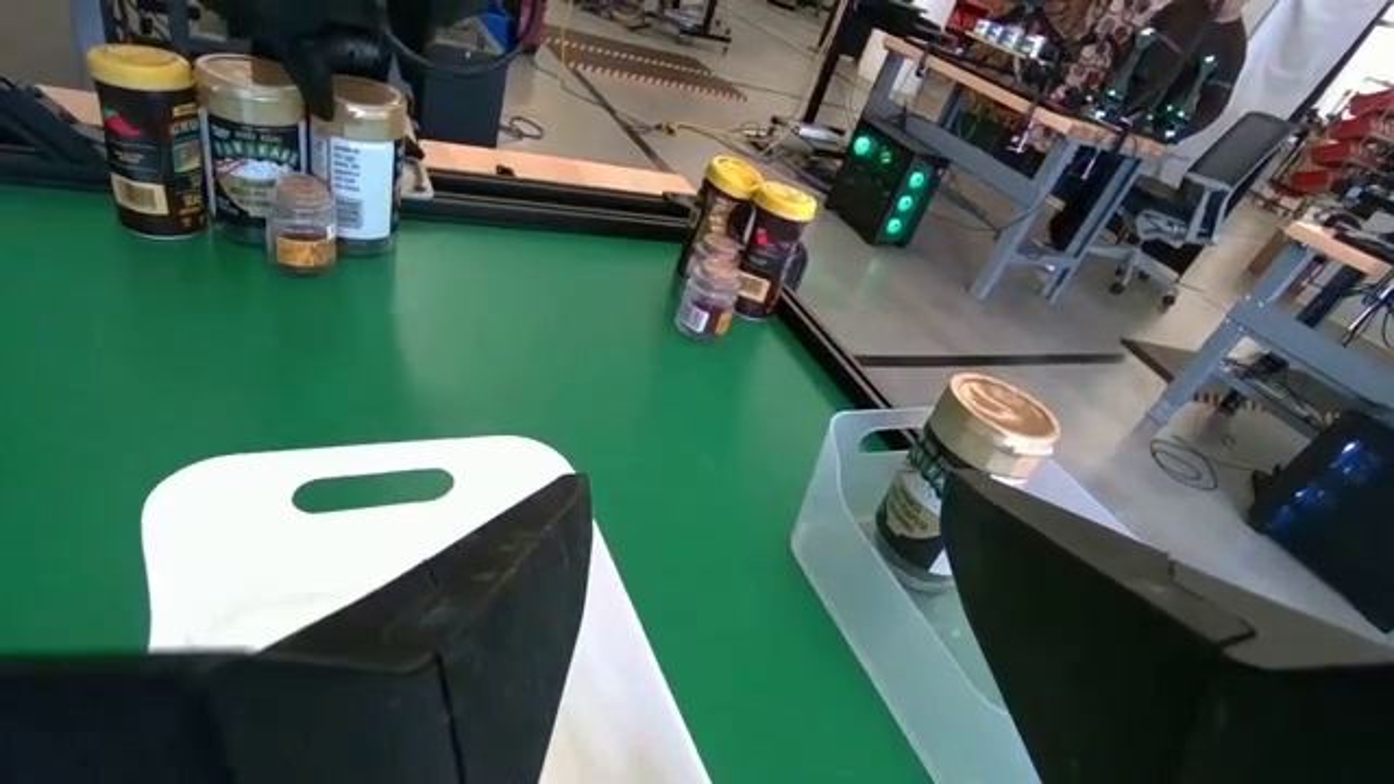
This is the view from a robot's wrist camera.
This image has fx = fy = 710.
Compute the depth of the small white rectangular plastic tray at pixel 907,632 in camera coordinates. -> 0.31 metres.
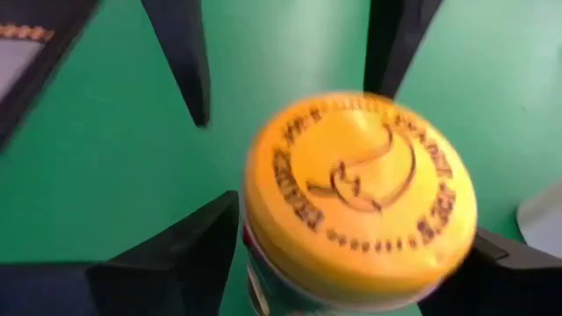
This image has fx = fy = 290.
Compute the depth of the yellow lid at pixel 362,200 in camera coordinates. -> 0.06 metres.
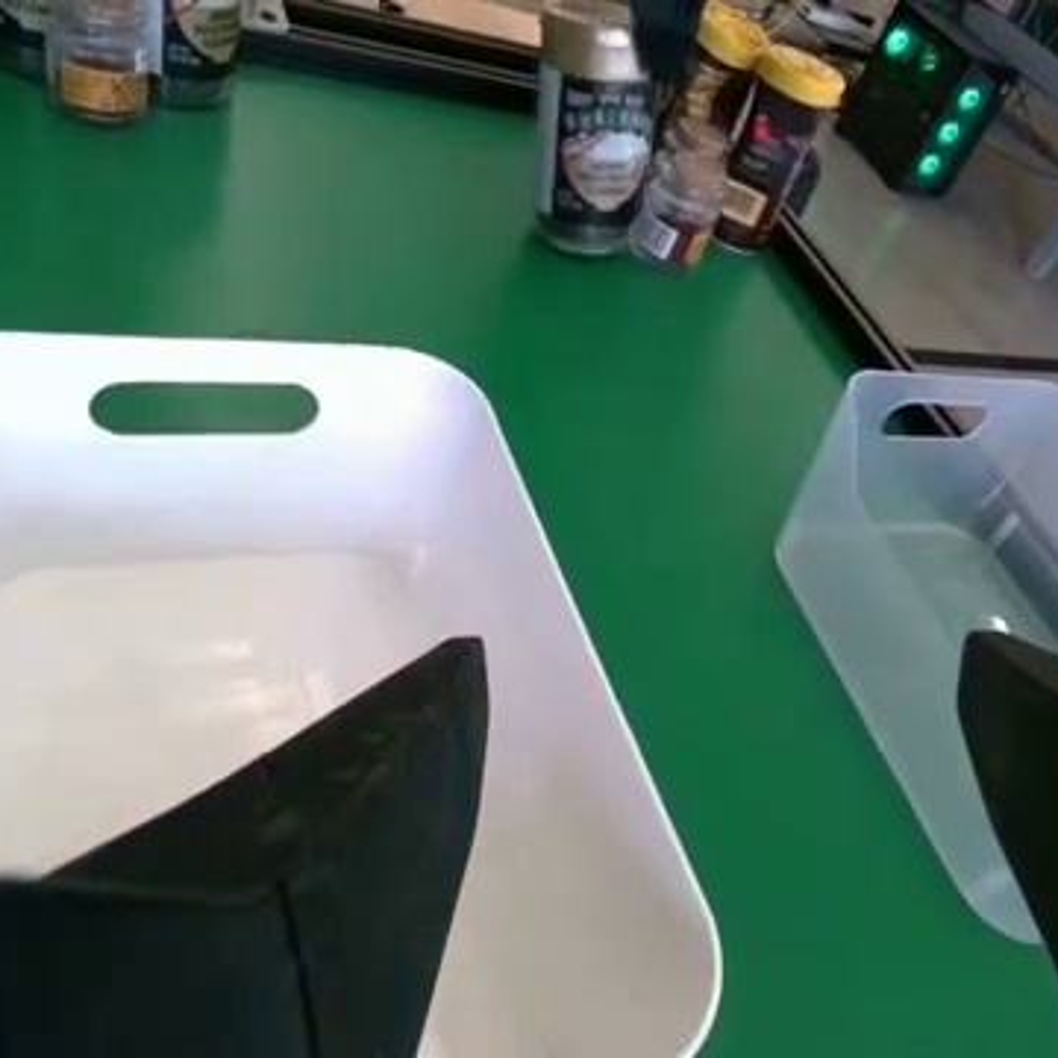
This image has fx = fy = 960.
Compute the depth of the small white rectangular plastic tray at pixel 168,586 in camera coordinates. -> 0.28 metres.
